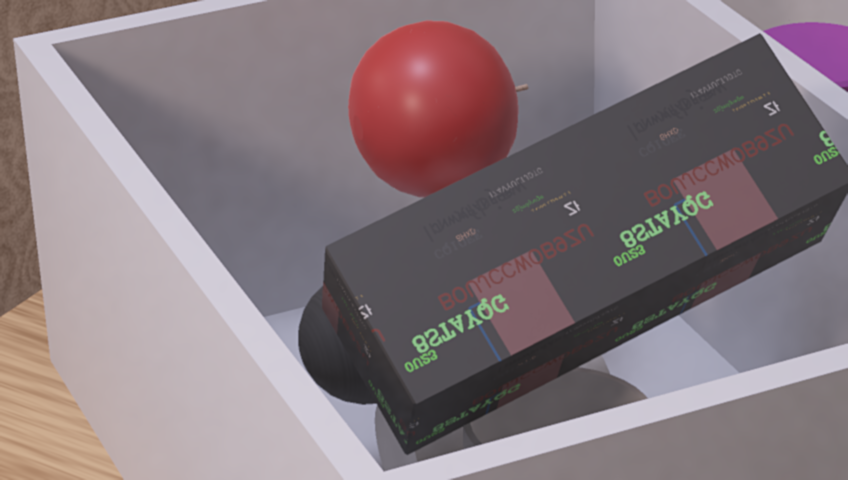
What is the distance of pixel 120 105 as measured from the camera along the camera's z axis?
3.819ft

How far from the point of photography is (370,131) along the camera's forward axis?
1.10 meters

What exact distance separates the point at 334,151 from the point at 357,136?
108 mm

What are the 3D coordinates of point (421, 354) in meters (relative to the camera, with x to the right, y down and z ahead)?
(-0.001, 0.043, 0.946)

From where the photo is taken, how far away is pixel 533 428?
1051 mm

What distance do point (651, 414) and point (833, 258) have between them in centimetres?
25.0

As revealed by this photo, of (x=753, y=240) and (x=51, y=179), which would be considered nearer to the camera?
(x=753, y=240)

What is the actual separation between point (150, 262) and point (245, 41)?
0.658 ft

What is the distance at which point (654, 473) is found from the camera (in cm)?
86.9

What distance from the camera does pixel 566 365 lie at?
1.00m

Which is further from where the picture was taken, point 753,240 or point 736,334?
point 736,334

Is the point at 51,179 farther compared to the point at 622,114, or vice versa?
the point at 51,179

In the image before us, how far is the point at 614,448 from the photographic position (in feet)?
2.81

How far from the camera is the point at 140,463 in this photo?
43.26 inches

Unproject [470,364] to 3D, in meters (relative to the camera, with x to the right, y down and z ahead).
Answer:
(0.017, 0.046, 0.946)

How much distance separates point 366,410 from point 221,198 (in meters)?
0.12

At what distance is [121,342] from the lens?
1081 mm

